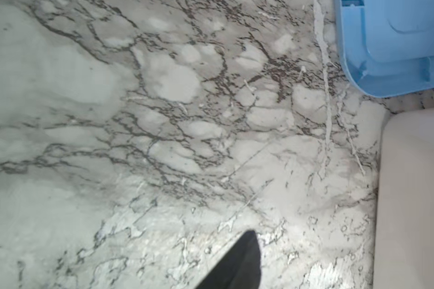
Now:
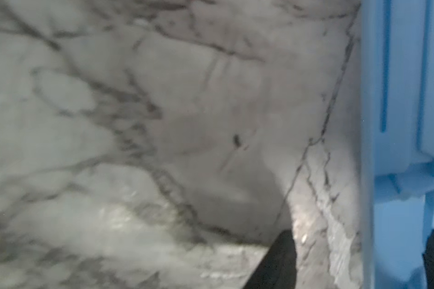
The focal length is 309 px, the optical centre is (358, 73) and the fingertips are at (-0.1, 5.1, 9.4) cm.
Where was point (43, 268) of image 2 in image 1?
out of view
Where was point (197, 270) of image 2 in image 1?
[257, 8]
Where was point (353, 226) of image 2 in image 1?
[325, 8]
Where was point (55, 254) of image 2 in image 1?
out of view
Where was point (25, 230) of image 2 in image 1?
out of view
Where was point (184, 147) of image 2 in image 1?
out of view
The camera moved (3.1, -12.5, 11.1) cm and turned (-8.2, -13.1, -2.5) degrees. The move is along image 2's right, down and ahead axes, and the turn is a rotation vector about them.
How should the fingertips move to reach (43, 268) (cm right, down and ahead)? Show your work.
Match in image 1: out of view, so can't triangulate
Depth: about 7.9 cm
Right of the camera: about -8.1 cm
Down from the camera: about 4.6 cm
Offset = (right, down, depth) - fingertips = (-8.1, 4.6, 7.9) - (-0.1, 5.1, 9.4) = (-8.0, -0.5, -1.5) cm
Between the fingers? no
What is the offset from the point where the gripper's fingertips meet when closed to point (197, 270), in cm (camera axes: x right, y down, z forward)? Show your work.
Match in image 1: (257, 8)
Lens distortion: small
Without the rotation = (257, 8) rotated by (8.2, 13.1, 2.5) degrees = (332, -39)
Disparity in y = -39 - 270 = -309 px
Pixels from centre = -39 - 73 = -112 px
Depth = (focal length * move down - pixels from centre * move ahead) / disparity = (309 * (-12.5) - (-112) * 11.1) / (-309) = (-3862.5 - (-1243.2)) / (-309) = -2619.3 / (-309) = 8.5 cm
Right of the camera: about -4.4 cm
Down from the camera: about 5.1 cm
Offset = (right, down, depth) - fingertips = (-4.4, 5.1, 8.5) - (-0.1, 5.1, 9.4) = (-4.3, 0.0, -0.9) cm
Between the fingers? maybe
